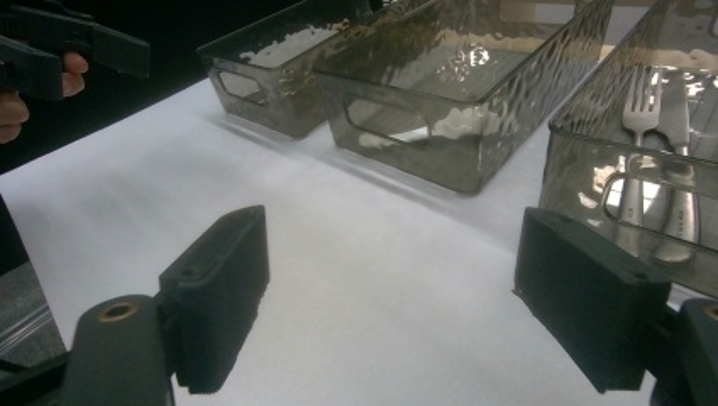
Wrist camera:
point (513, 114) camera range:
26.2cm.
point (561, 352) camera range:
18.0cm.
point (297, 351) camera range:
20.6cm.
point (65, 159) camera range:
43.6cm.
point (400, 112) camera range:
27.3cm.
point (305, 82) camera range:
34.7cm.
